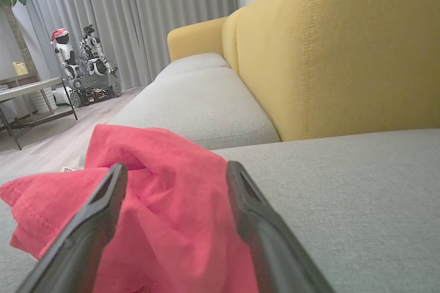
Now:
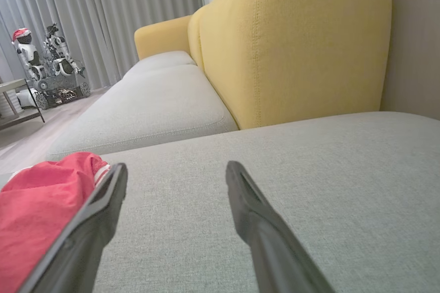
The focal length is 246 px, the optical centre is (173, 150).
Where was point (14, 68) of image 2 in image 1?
[51, 66]
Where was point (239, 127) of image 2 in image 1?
[281, 136]
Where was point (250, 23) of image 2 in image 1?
[303, 26]
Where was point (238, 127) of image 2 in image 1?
[280, 136]
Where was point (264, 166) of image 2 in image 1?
[323, 187]
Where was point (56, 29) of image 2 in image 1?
[92, 30]
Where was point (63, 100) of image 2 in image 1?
[95, 99]
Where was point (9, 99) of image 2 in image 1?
[46, 96]
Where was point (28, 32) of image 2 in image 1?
[66, 32]
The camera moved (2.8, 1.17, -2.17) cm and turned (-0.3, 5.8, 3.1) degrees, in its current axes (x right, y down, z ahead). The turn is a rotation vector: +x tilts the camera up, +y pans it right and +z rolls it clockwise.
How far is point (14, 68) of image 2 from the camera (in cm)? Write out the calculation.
Match in image 1: (51, 66)
Lens distortion: small
Without the rotation = (51, 66) rotated by (0.3, -5.8, -3.1) degrees = (13, 67)
Shift in x = 13 − 14 = -1 px, too small to triangulate
Estimated depth ≈ 367.7 cm
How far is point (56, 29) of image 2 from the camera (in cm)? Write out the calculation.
Match in image 1: (92, 30)
Lens distortion: small
Without the rotation = (92, 30) rotated by (0.3, -5.8, -3.1) degrees = (56, 29)
Shift in x = 56 − 56 = 0 px, too small to triangulate
Estimated depth ≈ 317.8 cm
